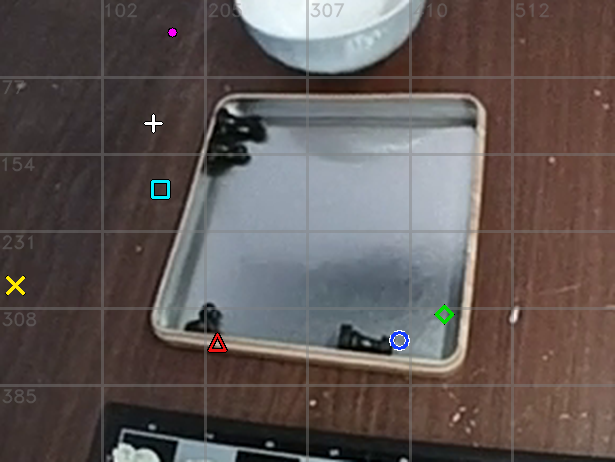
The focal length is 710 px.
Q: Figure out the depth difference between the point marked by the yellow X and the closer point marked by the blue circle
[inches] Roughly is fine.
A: 3 inches
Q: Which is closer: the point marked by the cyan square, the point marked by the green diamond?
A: The point marked by the green diamond
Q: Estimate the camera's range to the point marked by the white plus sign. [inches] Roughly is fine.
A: 19 inches
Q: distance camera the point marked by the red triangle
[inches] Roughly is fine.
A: 14 inches
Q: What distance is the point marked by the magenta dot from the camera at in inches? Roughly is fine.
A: 21 inches
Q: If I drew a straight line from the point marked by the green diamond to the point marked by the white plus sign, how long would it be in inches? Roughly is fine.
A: 9 inches
